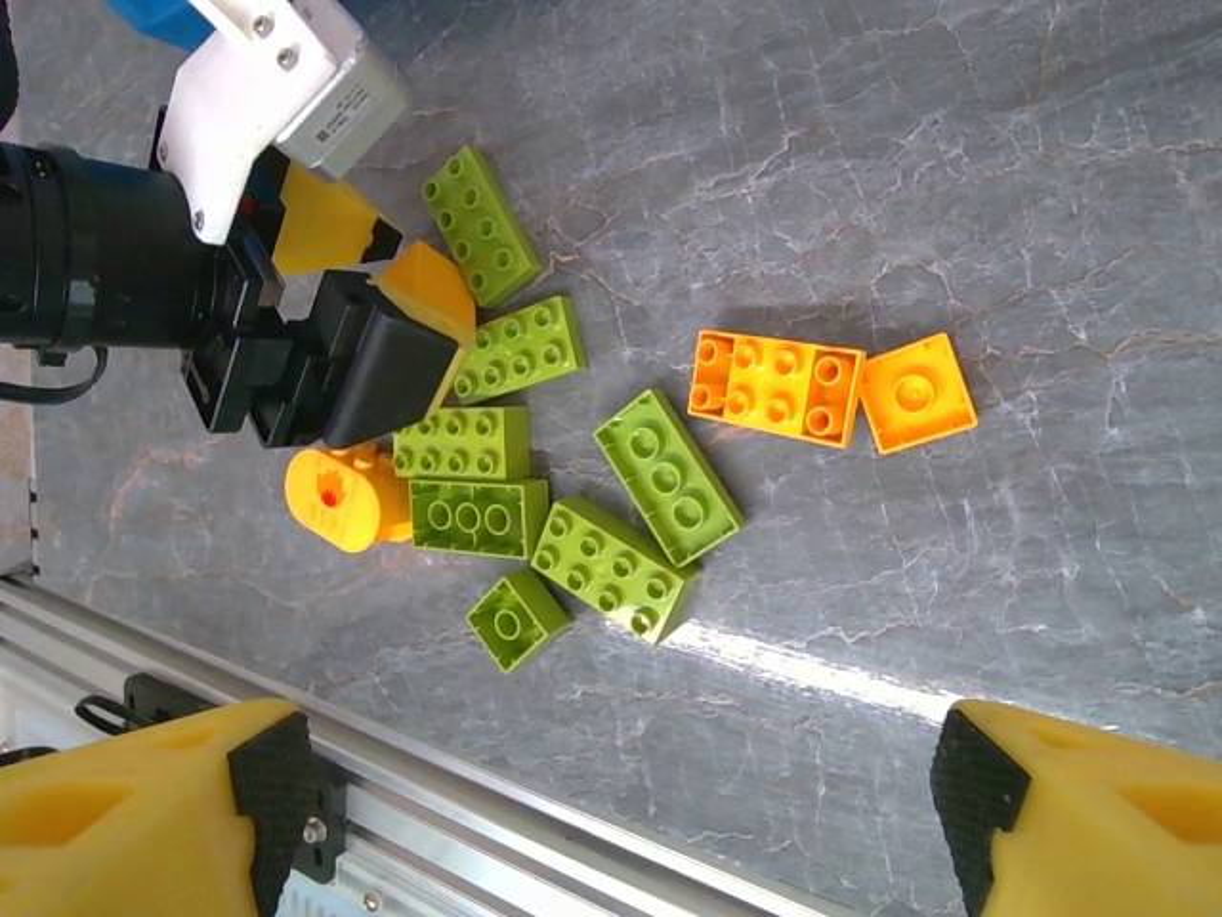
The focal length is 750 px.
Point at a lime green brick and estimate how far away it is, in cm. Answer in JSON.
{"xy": [592, 553], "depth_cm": 29.8}
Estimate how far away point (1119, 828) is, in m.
0.061
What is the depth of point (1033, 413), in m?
0.238
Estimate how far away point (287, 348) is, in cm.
23.9
